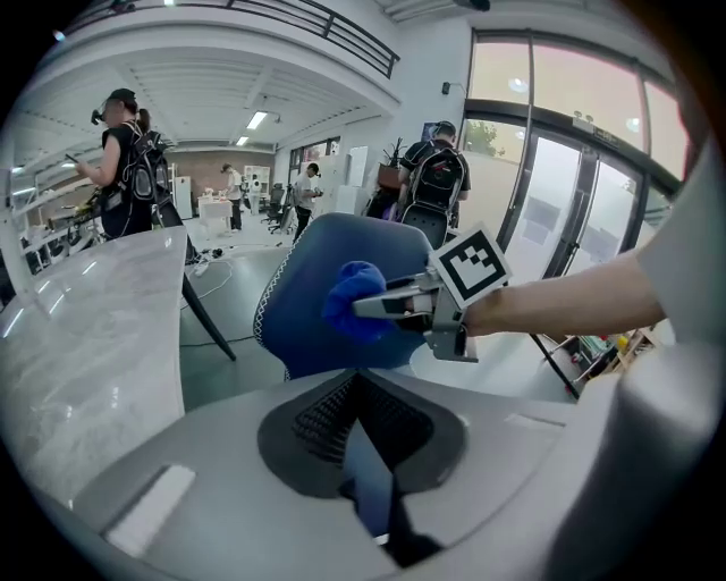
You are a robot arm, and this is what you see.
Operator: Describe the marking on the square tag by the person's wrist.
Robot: black and white blocky marker pattern
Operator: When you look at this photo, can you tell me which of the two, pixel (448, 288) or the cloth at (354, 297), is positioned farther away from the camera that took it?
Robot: the cloth at (354, 297)
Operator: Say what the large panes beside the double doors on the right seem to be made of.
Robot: glass
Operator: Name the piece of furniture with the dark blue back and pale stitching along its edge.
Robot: a chair
